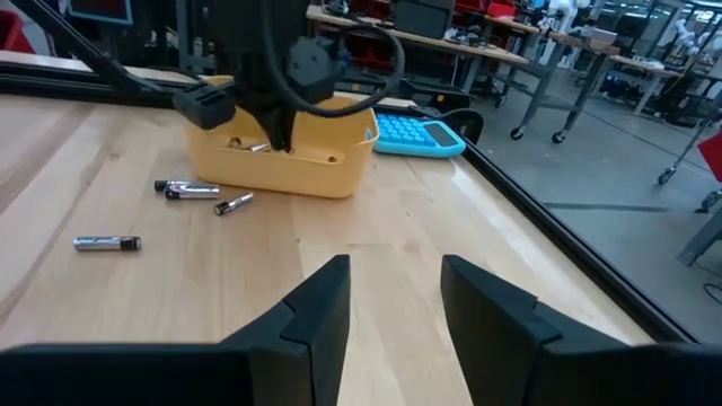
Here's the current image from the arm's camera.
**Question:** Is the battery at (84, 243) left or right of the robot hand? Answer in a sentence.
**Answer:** Aligning the TCP with the battery at (84, 243) requires a shift to the left.

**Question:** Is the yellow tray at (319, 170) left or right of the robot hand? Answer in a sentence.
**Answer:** Aligning the TCP with the yellow tray requires a shift to the left.

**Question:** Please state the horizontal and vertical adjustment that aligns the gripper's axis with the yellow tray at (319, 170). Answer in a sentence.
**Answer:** To line the gripper up with the yellow tray at (319, 170) in its own frame, it should move 5.7 cm to the left and 4.8 cm down.

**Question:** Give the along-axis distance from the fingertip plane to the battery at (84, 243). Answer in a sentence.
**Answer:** Measured along the approach axis, the fingertips are short of the battery at (84, 243) by 15.6 cm.

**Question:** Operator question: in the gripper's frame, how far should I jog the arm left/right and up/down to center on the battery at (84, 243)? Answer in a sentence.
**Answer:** The in-plane displacement from the gripper axis to the battery at (84, 243) amounts to 22.9 cm to the left and 7.2 cm down.

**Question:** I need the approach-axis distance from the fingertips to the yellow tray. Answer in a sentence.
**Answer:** Moving straight along its axis, the tool tip reaches the level of the yellow tray after 28.2 cm.

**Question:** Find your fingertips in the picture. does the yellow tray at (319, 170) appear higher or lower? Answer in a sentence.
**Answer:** The yellow tray at (319, 170) is higher in the picture.

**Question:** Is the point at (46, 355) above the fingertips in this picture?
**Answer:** No.

